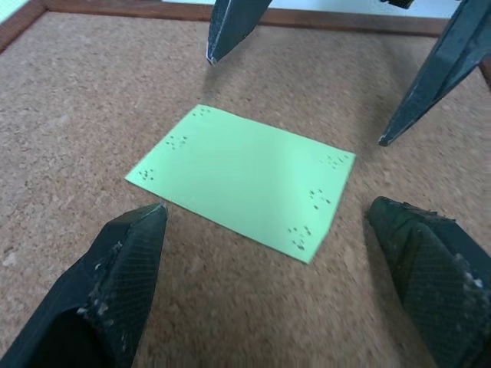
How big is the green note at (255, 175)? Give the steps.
True span ≈ 7.4 cm
Edge pixels: (166, 136), (334, 210)
Apparent span = √((334 − 166)² + (210 − 136)²) = 184 px
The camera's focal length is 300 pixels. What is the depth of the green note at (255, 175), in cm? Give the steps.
Distance = focal length × true span / apparent span = 300 × 7.4 / 184 = 12.1 cm
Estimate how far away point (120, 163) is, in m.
0.12
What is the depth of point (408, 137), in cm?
12.7
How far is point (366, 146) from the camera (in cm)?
12.4
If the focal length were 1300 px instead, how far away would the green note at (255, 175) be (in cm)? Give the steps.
Distance = focal length × true span / apparent span = 1300 × 7.4 / 184 = 52.3 cm
